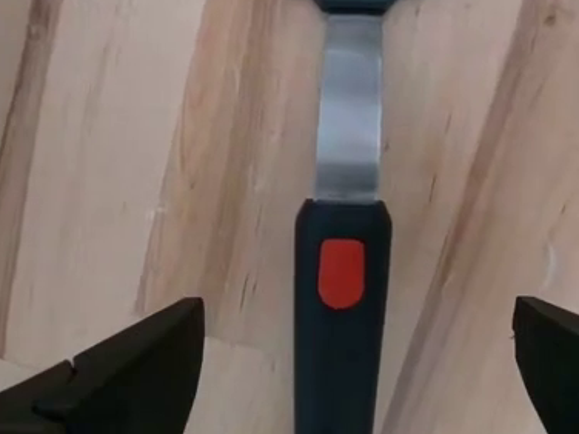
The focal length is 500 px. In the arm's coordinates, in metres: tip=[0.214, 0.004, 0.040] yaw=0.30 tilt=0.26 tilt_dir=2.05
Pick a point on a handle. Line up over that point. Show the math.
Handle: at (341, 230)
Where the gripper would land: (359, 300)
Gap right in the picture: about -0.005 m
Gap up in the picture: about 0.019 m
Picture right, in the arm's axes = (cos(yaw), sin(yaw)) = (cos(0.30), sin(0.30)) = (0.955, 0.296)
Picture up, in the arm's axes = (-sin(yaw), cos(yaw)) = (-0.296, 0.955)
Move = gap right * picture right + gap up * picture up = -0.005 * (0.955, 0.296) + 0.019 * (-0.296, 0.955) = (-0.010, 0.017) m
Goal = tip + move = (0.214, 0.004) + (-0.010, 0.017) = (0.204, 0.021) m
Distance to move = sqrt((-0.010)^2 + 0.017^2) = 0.01972 m
Already lined up (within 0.02 m)? 0.01972 < 0.02, so yes
